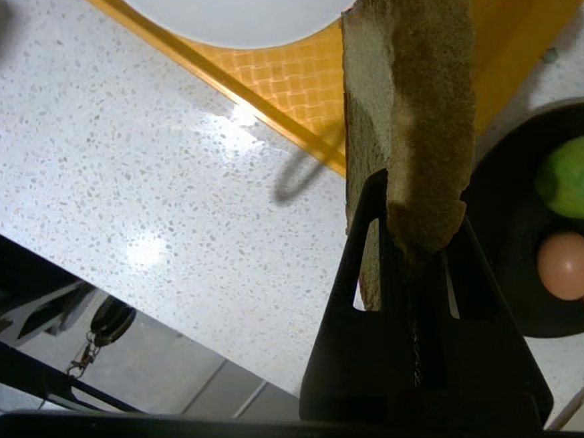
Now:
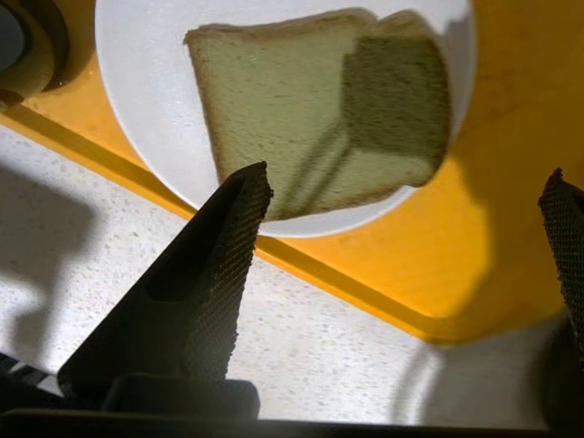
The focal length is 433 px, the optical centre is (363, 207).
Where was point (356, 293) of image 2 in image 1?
[282, 124]
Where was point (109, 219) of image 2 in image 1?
[31, 22]
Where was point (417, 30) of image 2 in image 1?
out of view
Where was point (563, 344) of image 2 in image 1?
[472, 199]
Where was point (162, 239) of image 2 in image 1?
[88, 51]
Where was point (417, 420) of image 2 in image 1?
[333, 276]
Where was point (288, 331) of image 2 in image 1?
[212, 167]
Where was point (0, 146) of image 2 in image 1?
out of view
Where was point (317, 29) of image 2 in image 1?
out of view
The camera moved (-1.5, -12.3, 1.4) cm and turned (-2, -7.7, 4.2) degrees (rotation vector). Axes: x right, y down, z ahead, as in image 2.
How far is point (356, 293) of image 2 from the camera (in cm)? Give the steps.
In image 1: (282, 124)
Lens distortion: small
Corrected for the turn = (282, 124) rotated by (2, 7.7, -4.2) degrees = (334, 114)
Parallax in y = 114 - 293 = -179 px
Pixels from centre = 114 - 207 = -93 px
Depth = (focal length * move down - pixels from centre * move ahead) / parallax = (433 * (-12.3) - (-93) * 1.4) / (-179) = (-5325.9 - (-130.2)) / (-179) = -5195.7 / (-179) = 29.0 cm
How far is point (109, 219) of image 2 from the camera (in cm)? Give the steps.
In image 1: (31, 22)
Lens distortion: small
Corrected for the turn = (31, 22) rotated by (2, 7.7, -4.2) degrees = (100, 42)
Parallax in y = 42 - 219 = -177 px
Pixels from centre = 42 - 207 = -165 px
Depth = (focal length * move down - pixels from centre * move ahead) / parallax = (433 * (-12.3) - (-165) * 1.4) / (-177) = (-5325.9 - (-231)) / (-177) = -5094.9 / (-177) = 28.8 cm
